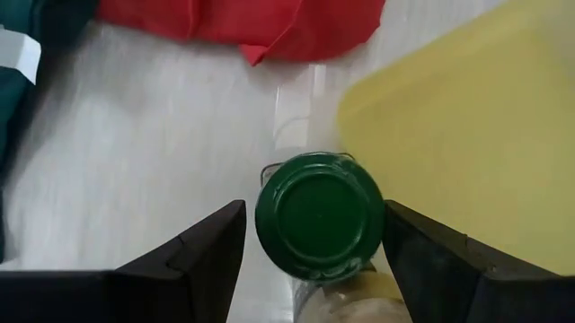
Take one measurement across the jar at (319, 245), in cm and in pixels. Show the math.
True span ≈ 3.8 cm
Edges: (269, 257), (383, 232)
Span in the image = √((383 − 269)² + (257 − 232)²) = 117 px
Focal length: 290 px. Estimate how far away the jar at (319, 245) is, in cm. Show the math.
Distance = focal length × true span ÷ span in the image = 290 × 3.8 ÷ 117 = 9.4 cm
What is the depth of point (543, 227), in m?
0.207
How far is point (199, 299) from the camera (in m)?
0.061
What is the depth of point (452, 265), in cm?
6.5
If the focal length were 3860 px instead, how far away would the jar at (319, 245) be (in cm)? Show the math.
Distance = focal length × true span ÷ span in the image = 3860 × 3.8 ÷ 117 = 125.4 cm
